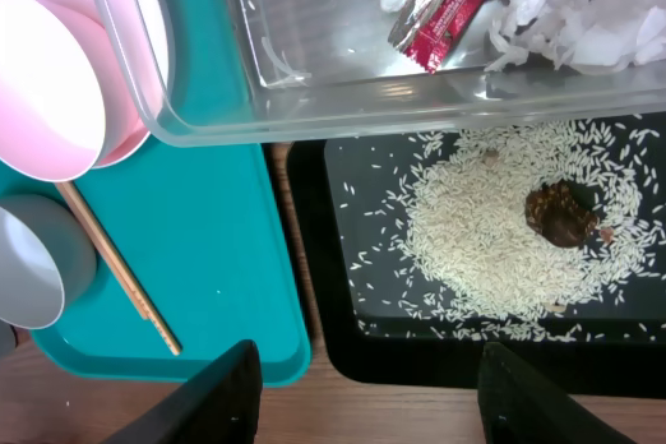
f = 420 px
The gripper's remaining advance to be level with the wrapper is 15.2 centimetres.
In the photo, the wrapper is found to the right of the gripper.
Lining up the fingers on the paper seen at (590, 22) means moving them 7.9 centimetres right and 7.2 centimetres up.
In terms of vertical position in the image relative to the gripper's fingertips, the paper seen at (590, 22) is further up.
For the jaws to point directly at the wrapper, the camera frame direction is up.
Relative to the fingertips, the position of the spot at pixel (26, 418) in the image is lower.
